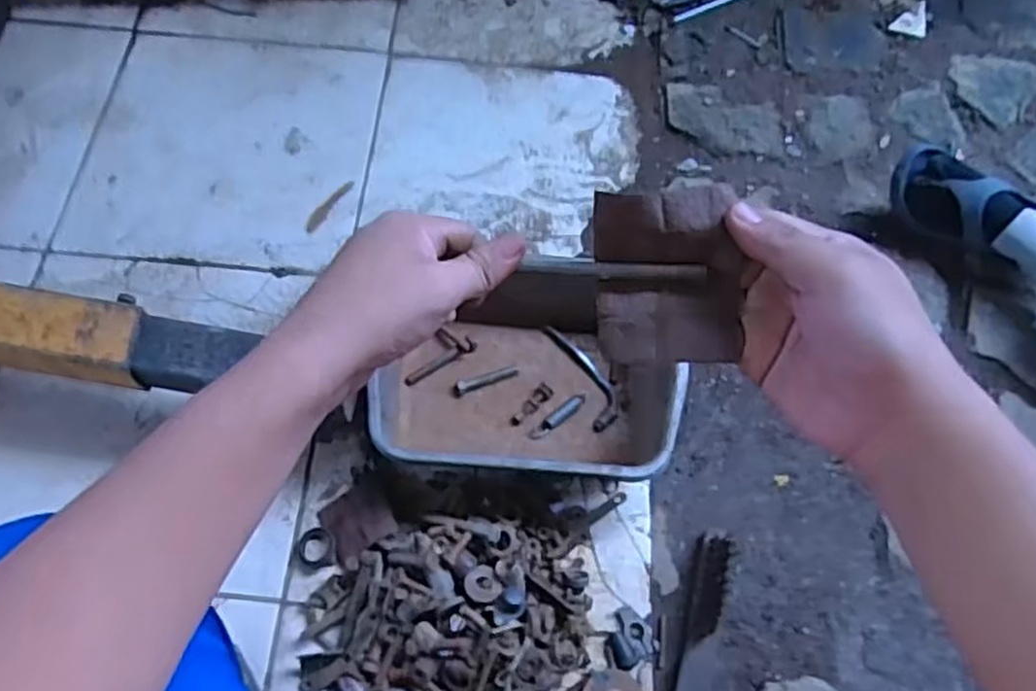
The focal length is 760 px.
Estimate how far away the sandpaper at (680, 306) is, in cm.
40.2
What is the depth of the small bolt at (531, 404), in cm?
92.1
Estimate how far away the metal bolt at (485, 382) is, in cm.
93.7
